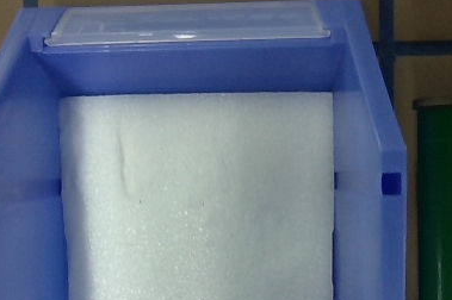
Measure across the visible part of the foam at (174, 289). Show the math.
Real span ~ 16.6 cm
Edges: (70, 291), (331, 288)
Span in pixels = sqrt((331 - 70)**2 + (291 - 288)**2) = 261 px
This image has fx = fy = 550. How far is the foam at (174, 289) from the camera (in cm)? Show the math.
Distance from the camera = focal length * real span / span in pixels = 550 * 16.6 / 261 = 35.0 cm
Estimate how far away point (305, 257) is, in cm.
35.0
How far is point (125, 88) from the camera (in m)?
0.348
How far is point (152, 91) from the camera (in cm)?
35.2
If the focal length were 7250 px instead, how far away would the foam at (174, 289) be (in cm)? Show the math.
Distance from the camera = focal length * real span / span in pixels = 7250 * 16.6 / 261 = 461.1 cm
